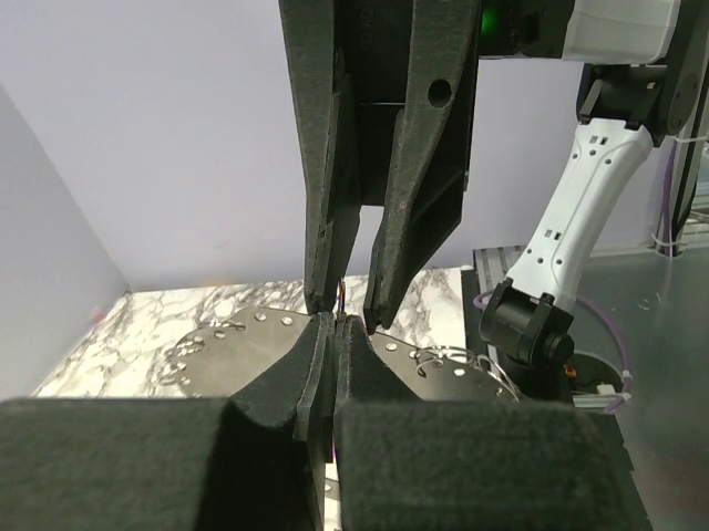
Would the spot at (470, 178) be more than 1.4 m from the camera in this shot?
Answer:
no
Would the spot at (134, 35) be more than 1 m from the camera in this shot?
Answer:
no
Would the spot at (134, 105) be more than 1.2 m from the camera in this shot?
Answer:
no
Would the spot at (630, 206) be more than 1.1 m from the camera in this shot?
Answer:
no
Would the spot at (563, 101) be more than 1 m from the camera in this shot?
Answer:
no
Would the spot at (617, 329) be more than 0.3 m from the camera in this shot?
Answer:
yes
